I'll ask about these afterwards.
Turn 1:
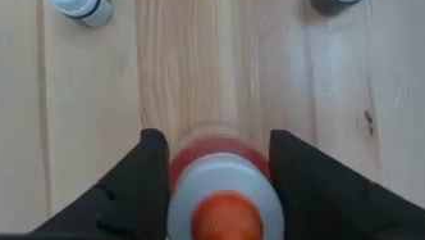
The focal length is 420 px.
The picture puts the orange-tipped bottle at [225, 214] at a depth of 8 centimetres.
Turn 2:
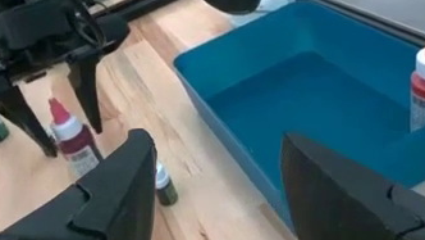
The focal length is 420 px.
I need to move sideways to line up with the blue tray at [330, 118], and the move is 14 centimetres to the right.
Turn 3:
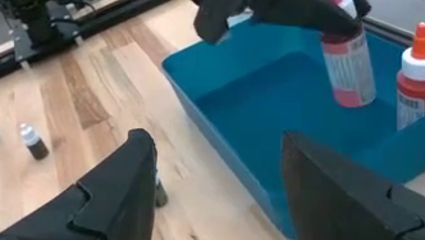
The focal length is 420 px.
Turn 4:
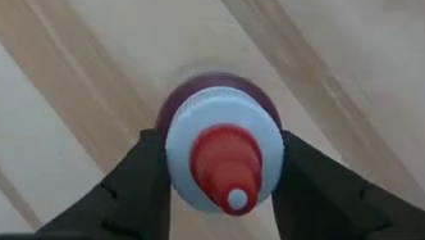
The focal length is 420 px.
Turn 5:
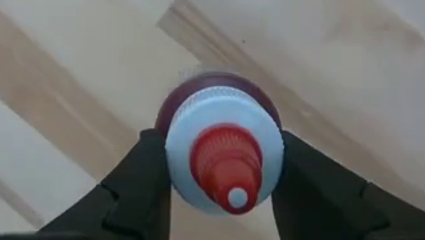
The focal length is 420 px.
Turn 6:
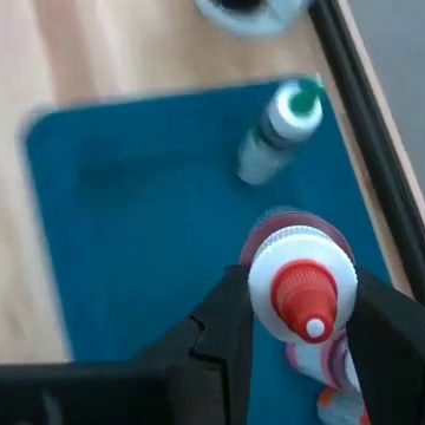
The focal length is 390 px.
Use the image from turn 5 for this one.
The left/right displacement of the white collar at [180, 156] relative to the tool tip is 1 centimetre to the left.
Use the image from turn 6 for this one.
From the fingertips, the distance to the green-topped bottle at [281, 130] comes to 14 centimetres.
